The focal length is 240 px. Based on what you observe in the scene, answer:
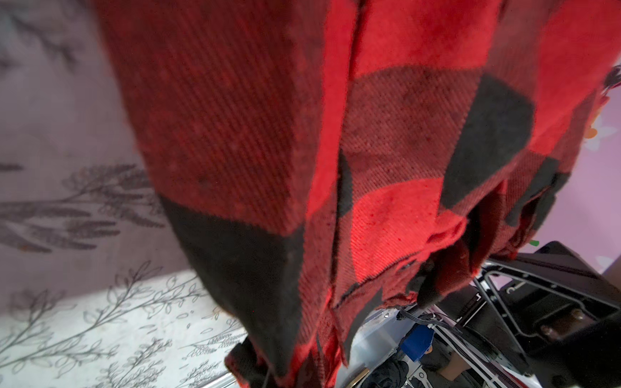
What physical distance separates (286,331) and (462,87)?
0.078 metres

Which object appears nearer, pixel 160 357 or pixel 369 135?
pixel 369 135

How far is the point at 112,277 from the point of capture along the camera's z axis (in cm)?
7.3

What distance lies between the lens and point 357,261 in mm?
91

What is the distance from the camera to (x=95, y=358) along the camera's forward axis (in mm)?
85

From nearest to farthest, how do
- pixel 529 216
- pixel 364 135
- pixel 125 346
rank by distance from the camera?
pixel 364 135 < pixel 125 346 < pixel 529 216

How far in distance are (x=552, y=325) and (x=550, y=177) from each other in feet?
0.337

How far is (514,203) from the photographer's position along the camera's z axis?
0.150 metres

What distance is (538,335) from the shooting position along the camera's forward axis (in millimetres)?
175

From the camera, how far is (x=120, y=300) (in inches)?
3.12

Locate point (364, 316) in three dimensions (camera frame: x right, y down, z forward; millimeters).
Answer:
(26, 56, 117)

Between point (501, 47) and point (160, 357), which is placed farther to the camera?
point (160, 357)

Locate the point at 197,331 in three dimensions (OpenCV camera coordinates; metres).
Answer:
(-0.058, 0.066, 0.115)

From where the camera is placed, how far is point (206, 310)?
4.38 inches

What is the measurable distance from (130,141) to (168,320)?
7.8cm

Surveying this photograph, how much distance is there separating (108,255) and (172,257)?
0.019 meters

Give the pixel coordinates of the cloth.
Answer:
(293, 152)

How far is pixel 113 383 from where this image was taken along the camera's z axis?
97 mm
